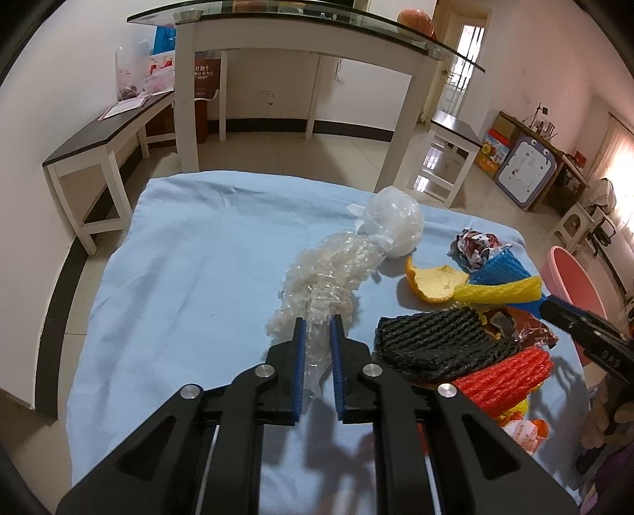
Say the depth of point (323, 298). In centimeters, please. About 12.8 centimeters
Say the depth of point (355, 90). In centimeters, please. About 146.9 centimeters
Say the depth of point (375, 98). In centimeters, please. About 153.9 centimeters
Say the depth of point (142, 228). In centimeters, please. About 18.3 centimeters
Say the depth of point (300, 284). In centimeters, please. About 13.7 centimeters
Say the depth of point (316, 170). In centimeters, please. About 128.0 centimeters
